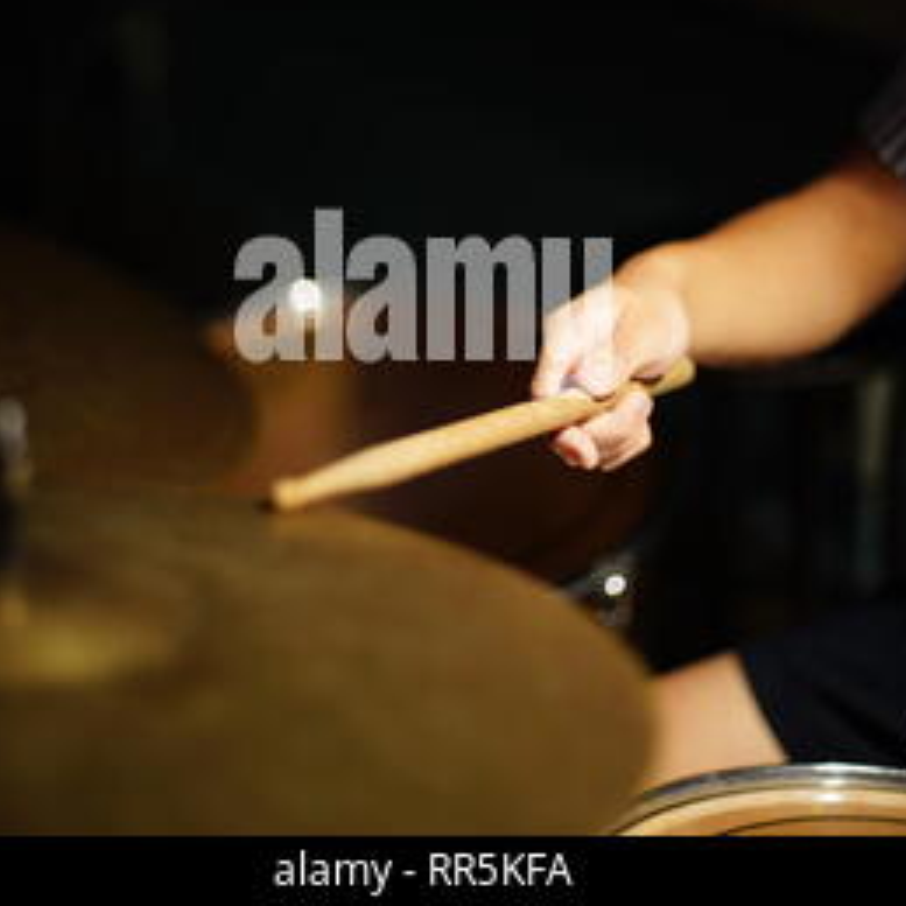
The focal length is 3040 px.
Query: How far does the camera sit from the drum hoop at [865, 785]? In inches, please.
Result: 87.7 inches
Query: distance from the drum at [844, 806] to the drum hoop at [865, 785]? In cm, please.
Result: 2.5 centimeters
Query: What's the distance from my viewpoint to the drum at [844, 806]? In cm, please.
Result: 221.5 centimeters
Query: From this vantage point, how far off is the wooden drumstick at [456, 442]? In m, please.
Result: 2.000 meters
